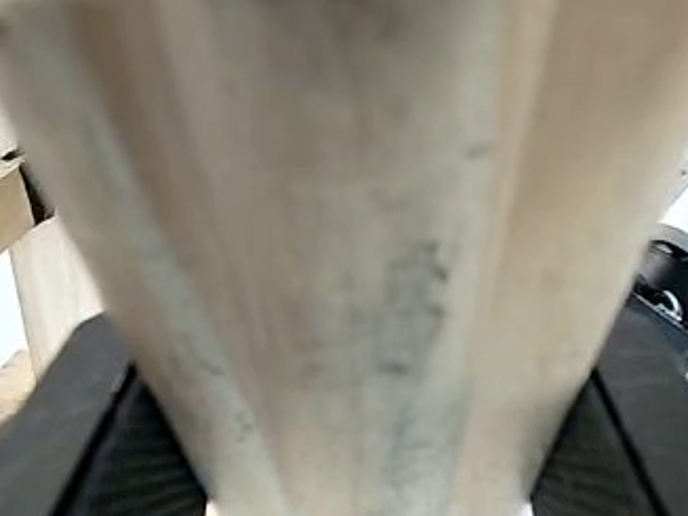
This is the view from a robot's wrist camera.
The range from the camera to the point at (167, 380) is 7 centimetres.
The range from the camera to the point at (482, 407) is 6 centimetres.
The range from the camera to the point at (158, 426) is 7 centimetres.
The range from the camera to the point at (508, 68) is 4 centimetres.
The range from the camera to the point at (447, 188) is 5 centimetres.
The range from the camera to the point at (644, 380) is 6 centimetres.
